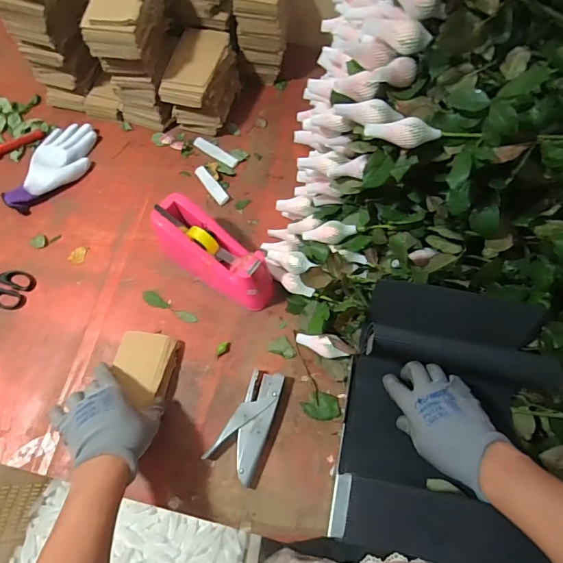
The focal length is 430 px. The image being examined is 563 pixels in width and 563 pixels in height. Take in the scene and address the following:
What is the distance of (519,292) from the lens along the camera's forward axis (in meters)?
0.571

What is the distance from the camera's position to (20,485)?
1118 mm

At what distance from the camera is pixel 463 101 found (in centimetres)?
49.0

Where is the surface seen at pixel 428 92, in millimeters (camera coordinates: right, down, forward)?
(177, -229, 514)

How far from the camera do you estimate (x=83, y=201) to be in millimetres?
757

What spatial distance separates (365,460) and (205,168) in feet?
1.834

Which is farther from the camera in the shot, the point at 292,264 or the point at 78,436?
the point at 292,264

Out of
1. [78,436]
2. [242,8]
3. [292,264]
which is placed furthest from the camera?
[242,8]

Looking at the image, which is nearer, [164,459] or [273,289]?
[164,459]

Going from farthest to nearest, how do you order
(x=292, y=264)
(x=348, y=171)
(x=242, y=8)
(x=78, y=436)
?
(x=242, y=8)
(x=292, y=264)
(x=348, y=171)
(x=78, y=436)

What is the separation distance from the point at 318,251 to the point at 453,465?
341 mm

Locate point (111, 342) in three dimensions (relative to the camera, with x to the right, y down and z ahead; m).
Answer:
(-0.266, 0.095, 0.666)

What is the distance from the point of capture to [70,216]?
74.7 centimetres

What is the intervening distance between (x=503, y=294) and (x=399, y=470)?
276 millimetres

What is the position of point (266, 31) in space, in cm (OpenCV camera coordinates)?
(-2.7, -45.3, 77.1)

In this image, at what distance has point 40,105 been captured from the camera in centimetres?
84.5

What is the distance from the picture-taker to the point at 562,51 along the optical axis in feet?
1.557

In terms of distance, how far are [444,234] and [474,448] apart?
10.66 inches

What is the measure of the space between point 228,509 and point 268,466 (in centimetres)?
7.5

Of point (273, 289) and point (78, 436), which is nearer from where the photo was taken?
point (78, 436)

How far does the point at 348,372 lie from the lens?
2.110 ft

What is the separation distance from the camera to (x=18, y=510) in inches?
43.77

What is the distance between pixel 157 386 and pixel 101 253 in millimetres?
264
